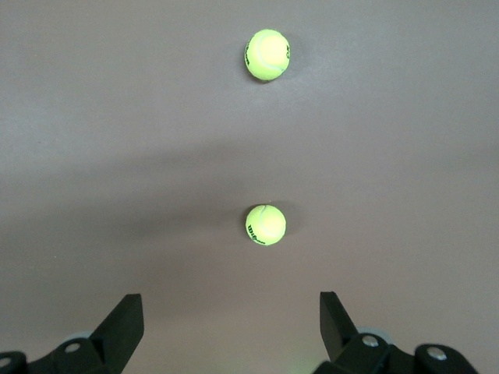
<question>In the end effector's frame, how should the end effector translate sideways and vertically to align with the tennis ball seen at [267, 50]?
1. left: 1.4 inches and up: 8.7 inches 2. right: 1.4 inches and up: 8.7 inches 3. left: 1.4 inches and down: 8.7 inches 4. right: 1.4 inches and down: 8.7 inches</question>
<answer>2</answer>
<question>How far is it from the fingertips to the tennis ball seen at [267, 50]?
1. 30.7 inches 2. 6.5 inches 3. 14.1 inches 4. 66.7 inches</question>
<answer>3</answer>
